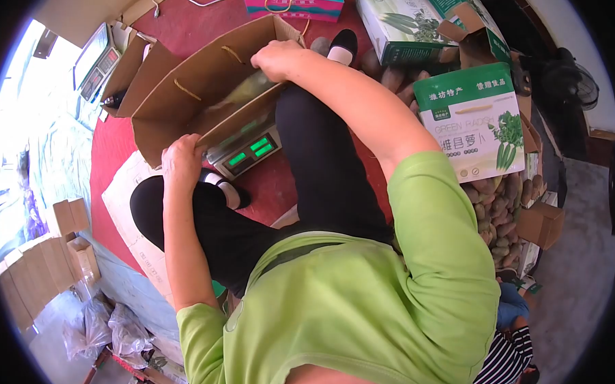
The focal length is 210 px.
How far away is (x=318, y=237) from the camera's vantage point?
14.40 inches

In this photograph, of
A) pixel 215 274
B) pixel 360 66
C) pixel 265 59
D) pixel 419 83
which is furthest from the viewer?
pixel 360 66

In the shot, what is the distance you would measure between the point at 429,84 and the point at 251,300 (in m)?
0.661

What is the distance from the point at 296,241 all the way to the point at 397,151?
0.245 m

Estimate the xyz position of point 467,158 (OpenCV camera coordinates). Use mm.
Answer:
(492, -99, 499)

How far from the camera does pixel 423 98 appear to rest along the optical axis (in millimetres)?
504

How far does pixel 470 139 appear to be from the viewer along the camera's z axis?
1.531ft

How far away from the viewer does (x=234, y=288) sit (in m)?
0.406

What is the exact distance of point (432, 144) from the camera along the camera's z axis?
0.185 m

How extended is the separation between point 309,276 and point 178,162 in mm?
259

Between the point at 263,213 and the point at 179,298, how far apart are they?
477 millimetres

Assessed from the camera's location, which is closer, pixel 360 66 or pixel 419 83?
pixel 419 83

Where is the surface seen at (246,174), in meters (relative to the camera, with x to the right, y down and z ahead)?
(-0.214, -0.061, 0.718)

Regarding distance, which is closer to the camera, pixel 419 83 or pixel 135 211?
pixel 135 211

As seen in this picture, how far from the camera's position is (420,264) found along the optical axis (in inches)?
6.35

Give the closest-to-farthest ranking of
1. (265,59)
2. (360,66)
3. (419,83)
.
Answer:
1. (265,59)
2. (419,83)
3. (360,66)

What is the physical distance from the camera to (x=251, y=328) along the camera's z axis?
20.9 centimetres

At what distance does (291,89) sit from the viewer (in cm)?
27.7

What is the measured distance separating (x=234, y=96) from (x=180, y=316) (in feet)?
1.482

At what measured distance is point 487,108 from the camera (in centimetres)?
39.2

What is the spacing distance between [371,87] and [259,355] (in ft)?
1.064

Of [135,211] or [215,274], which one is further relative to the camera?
[215,274]

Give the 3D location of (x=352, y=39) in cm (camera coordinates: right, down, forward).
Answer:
(14.2, -47.9, 51.6)
